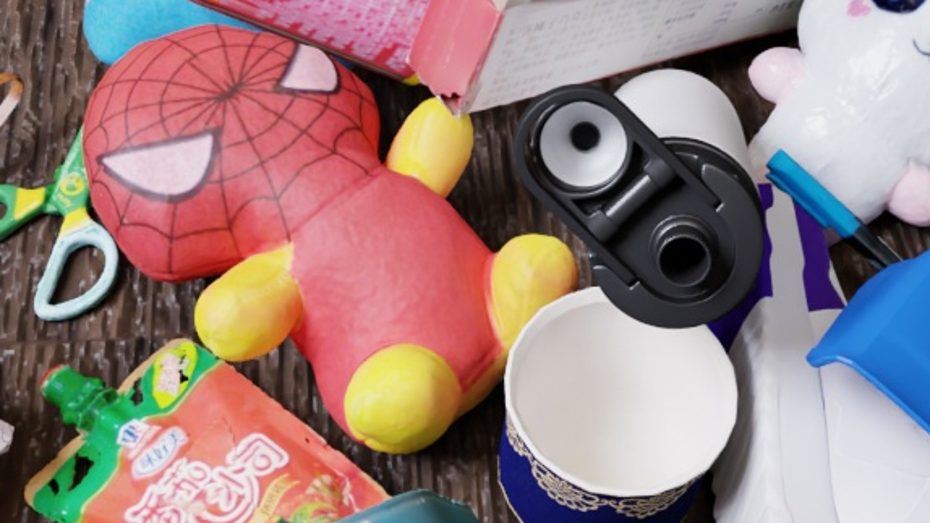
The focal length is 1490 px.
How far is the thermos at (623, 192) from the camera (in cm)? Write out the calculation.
Opposite edges: (569, 85), (731, 311)
True size across the line of sight ≈ 11.1 cm
Size in pixels = √((731 - 569)² + (311 - 85)²) = 278 px
Depth = focal length × true size / size in pixels = 1490 × 11.1 / 278 = 59.5 cm
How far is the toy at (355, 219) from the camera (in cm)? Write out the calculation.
Opposite edges: (96, 84), (515, 341)
True size across the line of sight ≈ 20.3 cm
Size in pixels = √((515 - 96)² + (341 - 84)²) = 492 px
Depth = focal length × true size / size in pixels = 1490 × 20.3 / 492 = 61.5 cm
